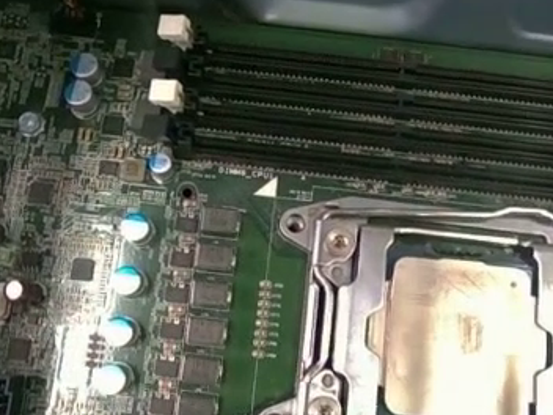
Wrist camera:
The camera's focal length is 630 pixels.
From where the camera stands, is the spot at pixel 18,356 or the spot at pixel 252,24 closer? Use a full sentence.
Of the spot at pixel 18,356 and the spot at pixel 252,24, the shallower in depth is the spot at pixel 18,356.
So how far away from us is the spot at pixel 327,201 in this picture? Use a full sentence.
From where the picture was taken, the spot at pixel 327,201 is about 183 mm away.
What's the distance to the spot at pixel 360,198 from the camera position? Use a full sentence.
From the lens, the spot at pixel 360,198 is about 182 mm away.
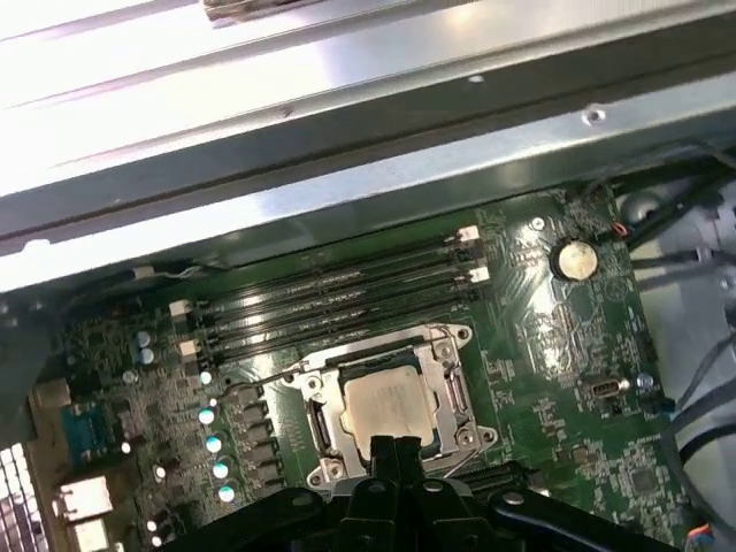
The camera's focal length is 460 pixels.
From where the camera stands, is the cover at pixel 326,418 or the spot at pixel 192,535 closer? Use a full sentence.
Of the cover at pixel 326,418 and the spot at pixel 192,535, the shallower in depth is the spot at pixel 192,535.
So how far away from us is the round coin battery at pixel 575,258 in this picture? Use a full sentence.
From where the picture was taken, the round coin battery at pixel 575,258 is about 233 mm away.
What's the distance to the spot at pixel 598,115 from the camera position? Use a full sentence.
From the lens, the spot at pixel 598,115 is about 91 mm away.
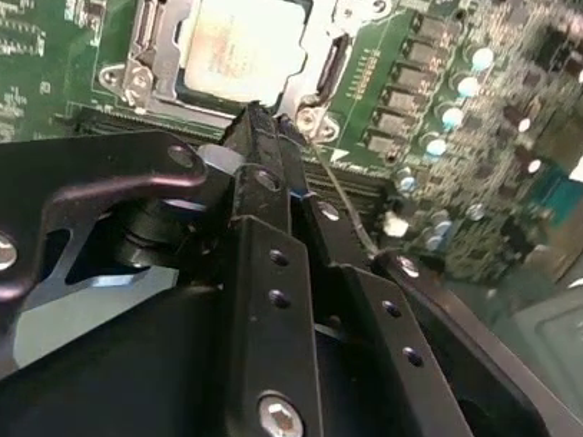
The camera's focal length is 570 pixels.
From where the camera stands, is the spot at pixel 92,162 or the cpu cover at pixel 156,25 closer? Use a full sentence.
Of the spot at pixel 92,162 and the cpu cover at pixel 156,25, the shallower in depth is the spot at pixel 92,162.
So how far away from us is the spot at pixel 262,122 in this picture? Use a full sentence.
From where the picture was taken, the spot at pixel 262,122 is about 154 mm away.
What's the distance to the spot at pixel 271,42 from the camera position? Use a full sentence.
From the lens, the spot at pixel 271,42 is about 211 mm away.
